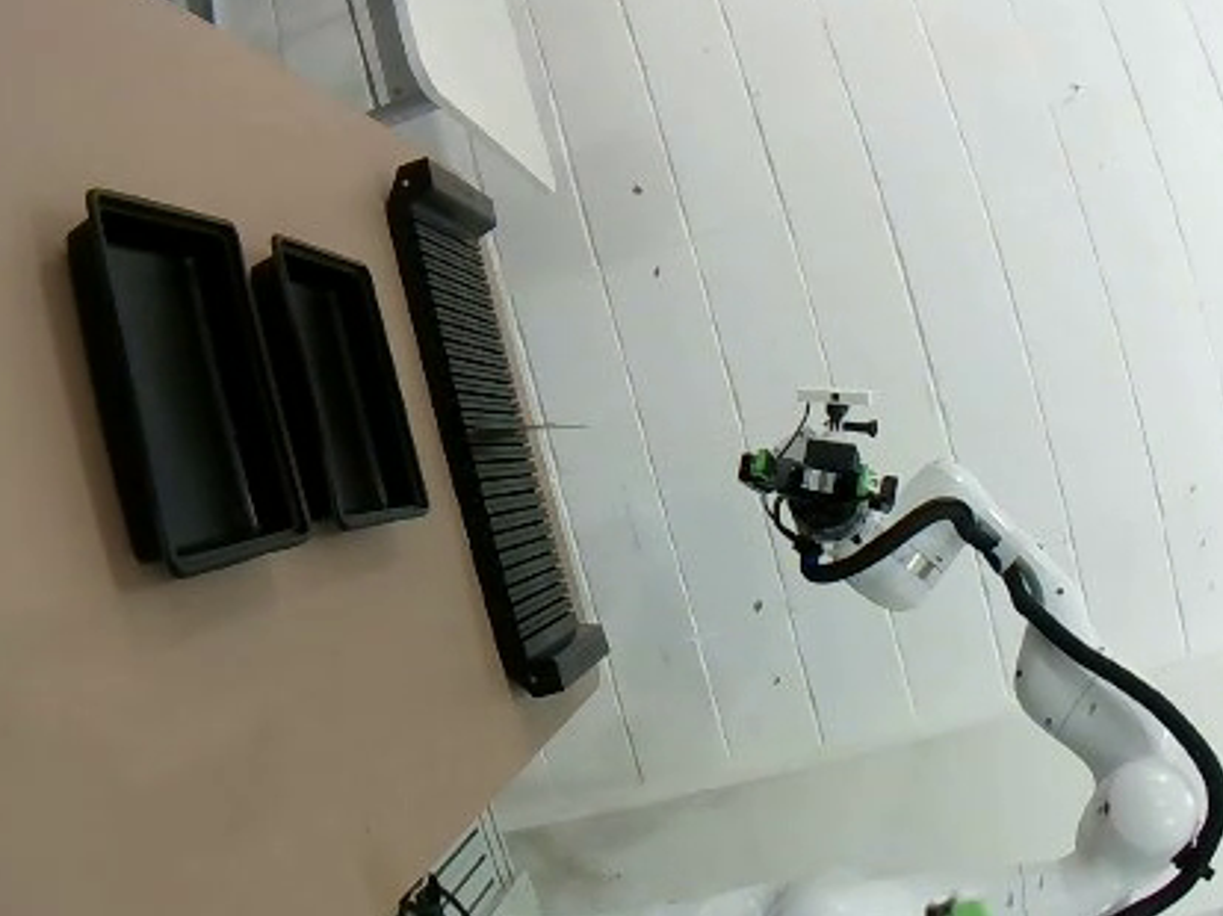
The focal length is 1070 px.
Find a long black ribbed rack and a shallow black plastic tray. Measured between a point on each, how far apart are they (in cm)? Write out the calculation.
Long black ribbed rack: pixel (550, 648), depth ≈ 93.7 cm
Shallow black plastic tray: pixel (172, 338), depth ≈ 51.5 cm
Difference in the image plane ≈ 24.0 cm
Depth difference = 93.7 - 51.5 = 42.2 cm
Straight-line distance = sqrt(difference in the image plane^2 + depth difference^2) = sqrt(24.0^2 + 42.2^2) = 48.5 cm
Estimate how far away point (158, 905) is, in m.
0.414
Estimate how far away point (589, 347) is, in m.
2.077
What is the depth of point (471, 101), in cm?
124.5
